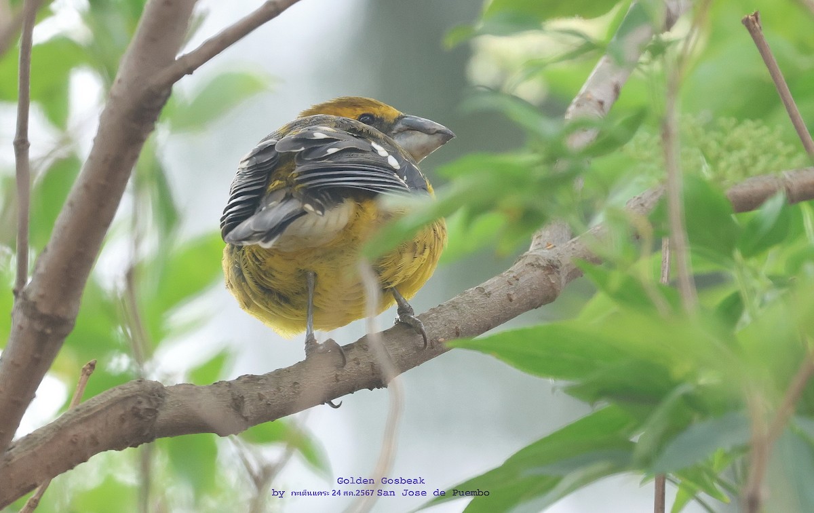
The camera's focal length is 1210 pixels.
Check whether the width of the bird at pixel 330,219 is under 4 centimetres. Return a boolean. false
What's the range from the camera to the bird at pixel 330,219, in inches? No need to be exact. 15 inches
